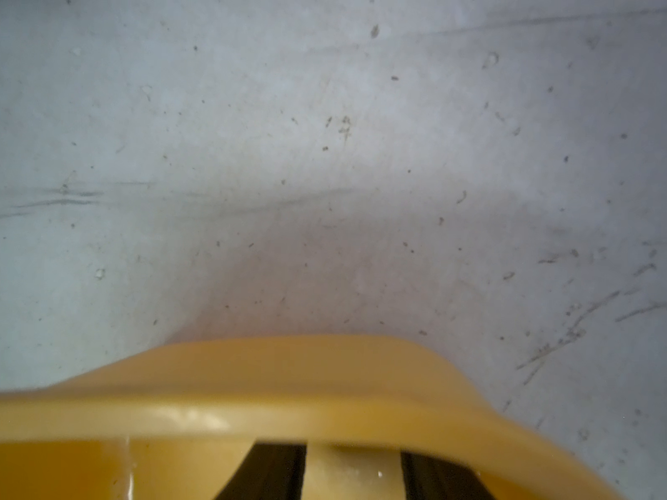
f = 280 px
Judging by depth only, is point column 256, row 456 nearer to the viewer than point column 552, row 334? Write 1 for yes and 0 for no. 1
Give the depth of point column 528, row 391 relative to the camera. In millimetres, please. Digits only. 96
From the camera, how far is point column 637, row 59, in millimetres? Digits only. 88
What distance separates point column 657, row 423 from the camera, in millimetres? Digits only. 91
